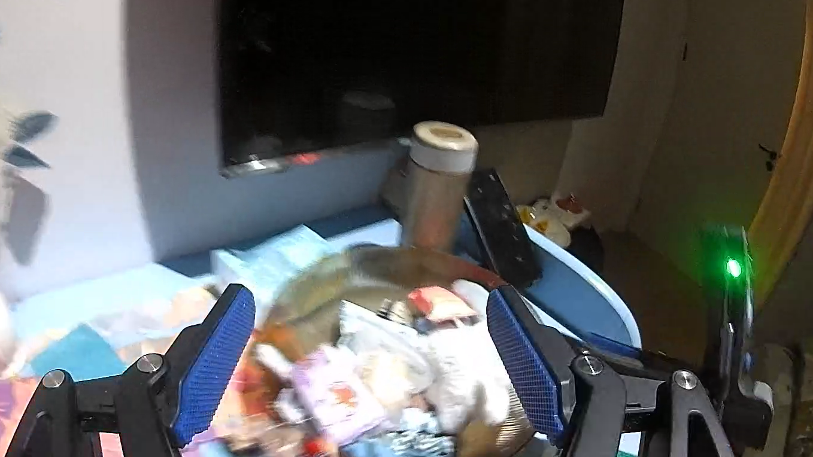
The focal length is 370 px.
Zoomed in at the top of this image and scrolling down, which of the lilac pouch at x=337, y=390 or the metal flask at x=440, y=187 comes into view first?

the metal flask

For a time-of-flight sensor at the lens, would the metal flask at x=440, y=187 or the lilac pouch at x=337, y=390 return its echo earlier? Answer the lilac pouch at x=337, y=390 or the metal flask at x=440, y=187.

the lilac pouch

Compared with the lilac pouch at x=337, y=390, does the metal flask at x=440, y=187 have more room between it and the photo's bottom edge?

yes

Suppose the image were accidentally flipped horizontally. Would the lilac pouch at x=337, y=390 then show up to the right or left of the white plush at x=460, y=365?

right

